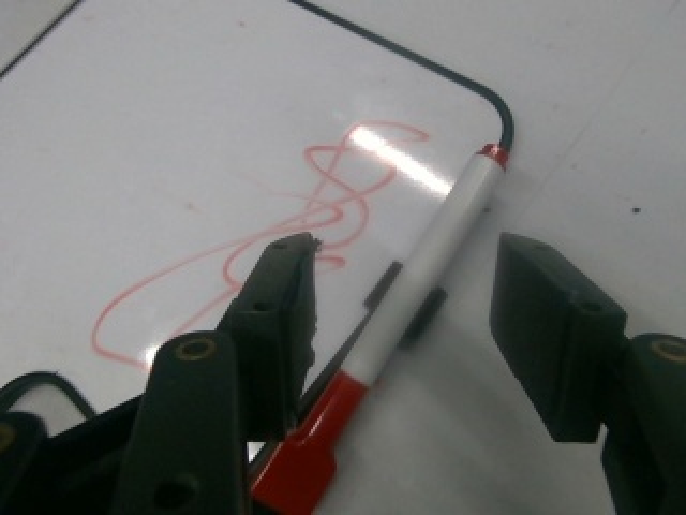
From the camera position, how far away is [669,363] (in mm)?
63

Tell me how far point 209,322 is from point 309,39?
11.2 cm

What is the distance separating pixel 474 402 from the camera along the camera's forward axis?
0.411 feet

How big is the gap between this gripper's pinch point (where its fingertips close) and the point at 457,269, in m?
0.03

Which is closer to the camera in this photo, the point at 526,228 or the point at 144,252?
the point at 526,228

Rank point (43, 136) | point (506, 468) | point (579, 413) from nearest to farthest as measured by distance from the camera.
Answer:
point (579, 413), point (506, 468), point (43, 136)

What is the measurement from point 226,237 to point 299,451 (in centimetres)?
7.3

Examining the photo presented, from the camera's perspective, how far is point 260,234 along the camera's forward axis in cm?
15.5

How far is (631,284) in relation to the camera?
0.12m

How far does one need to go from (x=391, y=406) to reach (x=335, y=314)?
0.03 metres

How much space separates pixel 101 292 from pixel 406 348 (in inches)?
4.12

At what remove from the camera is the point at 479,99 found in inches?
5.97

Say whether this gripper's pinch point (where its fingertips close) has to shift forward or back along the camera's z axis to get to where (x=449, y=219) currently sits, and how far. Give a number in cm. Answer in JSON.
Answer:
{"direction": "forward", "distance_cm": 2.3}

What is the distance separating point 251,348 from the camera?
0.07 metres

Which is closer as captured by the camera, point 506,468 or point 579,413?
point 579,413

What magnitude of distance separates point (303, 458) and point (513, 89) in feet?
0.43

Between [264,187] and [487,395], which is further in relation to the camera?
[264,187]

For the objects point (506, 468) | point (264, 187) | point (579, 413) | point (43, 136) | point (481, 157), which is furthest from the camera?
point (43, 136)

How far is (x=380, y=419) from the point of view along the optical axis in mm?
130

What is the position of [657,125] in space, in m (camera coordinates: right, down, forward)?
(0.097, -0.041, 0.138)

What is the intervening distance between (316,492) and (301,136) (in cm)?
11.2

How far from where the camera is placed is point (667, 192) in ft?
0.43

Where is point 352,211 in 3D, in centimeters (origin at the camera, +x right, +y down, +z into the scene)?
(0.3, -1.5, 14.9)

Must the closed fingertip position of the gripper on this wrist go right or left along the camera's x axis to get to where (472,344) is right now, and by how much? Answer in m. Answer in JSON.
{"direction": "right", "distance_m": 0.022}

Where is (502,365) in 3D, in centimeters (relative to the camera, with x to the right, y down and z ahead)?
(4.4, 3.0, 12.7)

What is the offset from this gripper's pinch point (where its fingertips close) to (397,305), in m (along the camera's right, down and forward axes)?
(0.000, 0.007, 0.016)

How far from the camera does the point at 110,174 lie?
17.9 centimetres
